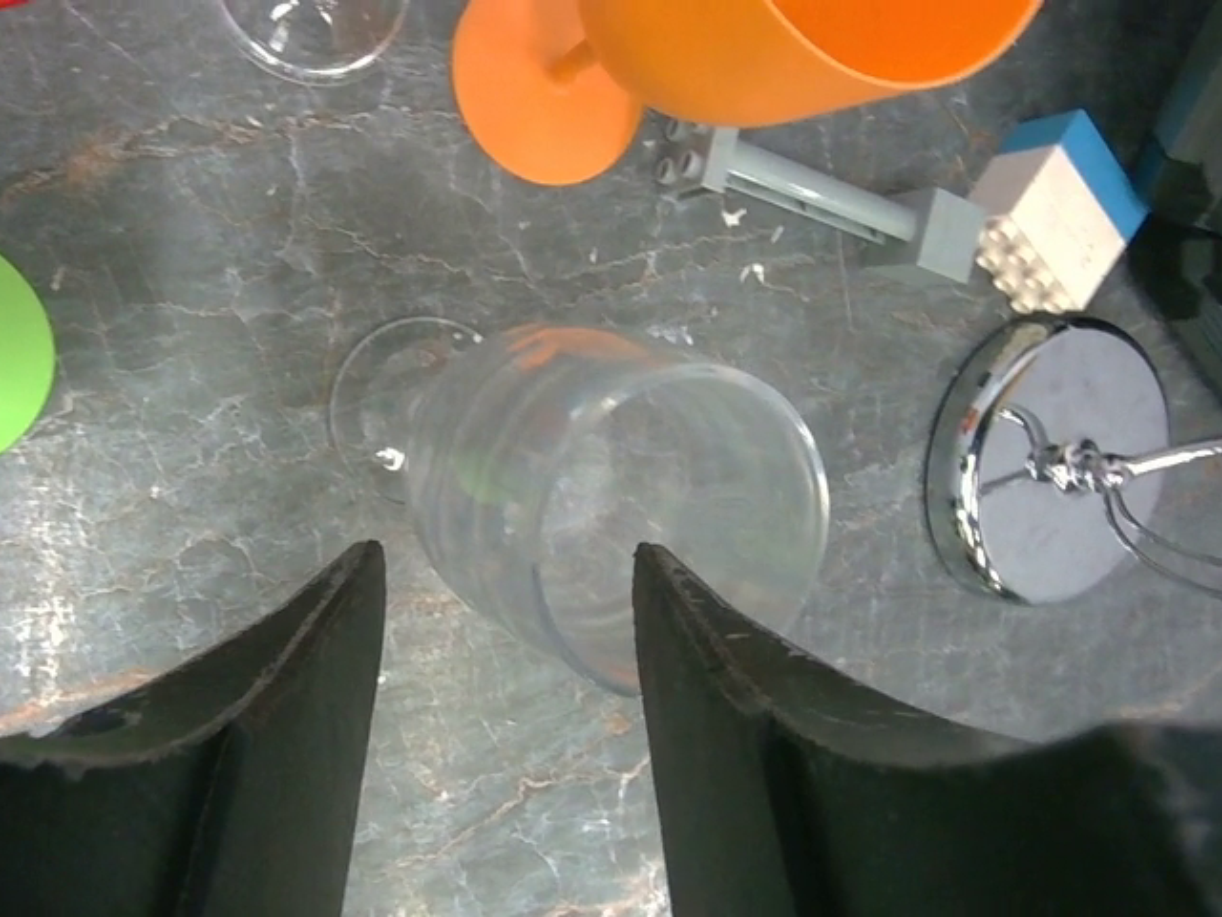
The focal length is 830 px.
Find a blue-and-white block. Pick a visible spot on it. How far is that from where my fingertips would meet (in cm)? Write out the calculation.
Where the fingertips would meet: at (511, 564), depth ~ 14.9 cm
Blue-and-white block: at (1053, 191), depth ~ 34.7 cm
Ahead = object depth - fingertip depth = 34.7 - 14.9 = 19.8 cm
Right of the fingertips ~ 22.7 cm
Down from the fingertips ~ -13.3 cm
Straight-line distance = sqrt(ahead**2 + right**2 + down**2) = sqrt(19.8**2 + 22.7**2 + (-13.3)**2) = 32.9 cm
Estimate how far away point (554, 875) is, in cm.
35.4
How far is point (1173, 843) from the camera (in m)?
0.031
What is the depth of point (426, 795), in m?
0.326
